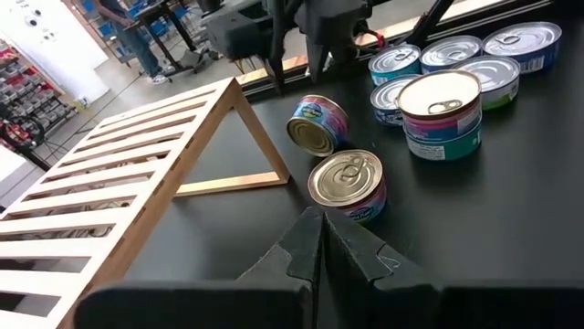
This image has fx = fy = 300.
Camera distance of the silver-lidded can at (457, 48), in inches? about 17.6 inches
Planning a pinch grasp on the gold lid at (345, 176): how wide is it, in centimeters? about 8.6 centimeters
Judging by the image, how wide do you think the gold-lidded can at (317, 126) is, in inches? about 3.0 inches
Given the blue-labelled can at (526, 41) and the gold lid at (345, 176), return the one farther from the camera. the blue-labelled can
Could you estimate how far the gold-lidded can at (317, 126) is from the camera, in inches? about 15.2 inches
